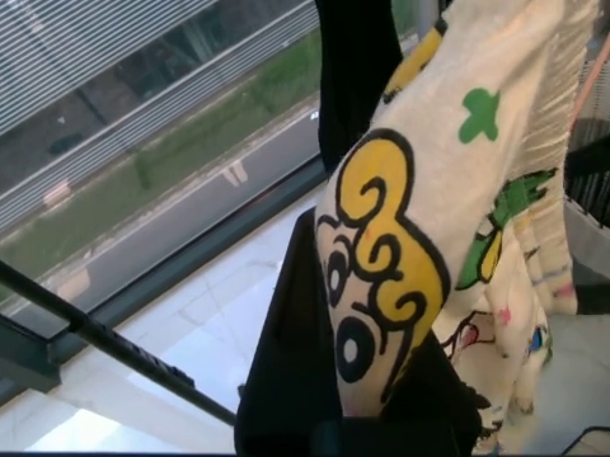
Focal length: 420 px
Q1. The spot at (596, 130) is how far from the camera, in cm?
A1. 108

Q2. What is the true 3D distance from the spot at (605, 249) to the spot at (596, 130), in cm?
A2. 48

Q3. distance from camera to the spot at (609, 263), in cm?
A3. 80

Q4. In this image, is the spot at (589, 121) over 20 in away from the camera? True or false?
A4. true

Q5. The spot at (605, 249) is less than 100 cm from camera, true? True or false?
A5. true

